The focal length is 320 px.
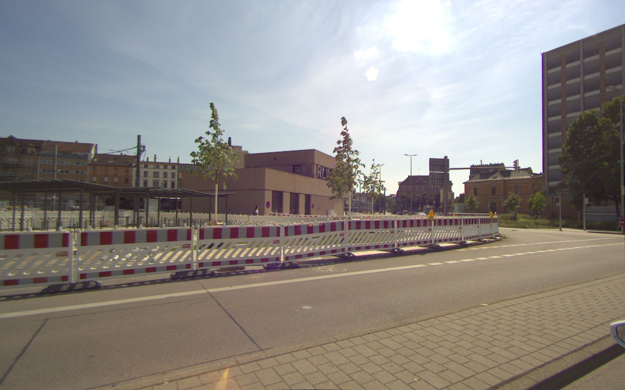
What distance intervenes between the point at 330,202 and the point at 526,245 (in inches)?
1048

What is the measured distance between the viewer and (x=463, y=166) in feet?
95.0

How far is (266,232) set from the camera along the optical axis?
8.12 metres

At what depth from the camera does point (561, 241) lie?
559 inches

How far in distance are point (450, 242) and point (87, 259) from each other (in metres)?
12.2

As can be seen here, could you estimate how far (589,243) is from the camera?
43.4 feet

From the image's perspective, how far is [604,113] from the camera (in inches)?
1898

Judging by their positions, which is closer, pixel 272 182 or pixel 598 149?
pixel 272 182

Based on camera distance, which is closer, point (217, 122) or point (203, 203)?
point (217, 122)

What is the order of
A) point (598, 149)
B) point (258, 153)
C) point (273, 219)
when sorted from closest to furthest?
point (273, 219) < point (258, 153) < point (598, 149)

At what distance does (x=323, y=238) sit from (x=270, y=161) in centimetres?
2114

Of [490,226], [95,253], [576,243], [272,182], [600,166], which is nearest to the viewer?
[95,253]

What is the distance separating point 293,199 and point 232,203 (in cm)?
620

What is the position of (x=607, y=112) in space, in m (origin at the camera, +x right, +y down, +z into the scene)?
(43.57, -12.13, 47.72)

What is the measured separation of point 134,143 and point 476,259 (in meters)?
26.3

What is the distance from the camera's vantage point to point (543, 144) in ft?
246

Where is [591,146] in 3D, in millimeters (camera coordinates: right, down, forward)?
(38694, -6917, 44795)

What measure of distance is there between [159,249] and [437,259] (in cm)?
915

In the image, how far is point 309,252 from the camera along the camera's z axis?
887cm

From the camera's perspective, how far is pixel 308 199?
32979 millimetres

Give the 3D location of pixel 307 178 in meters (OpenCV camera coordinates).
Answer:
(-0.75, -1.85, 32.61)

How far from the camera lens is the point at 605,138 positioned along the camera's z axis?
42613 millimetres

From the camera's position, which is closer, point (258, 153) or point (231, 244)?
point (231, 244)
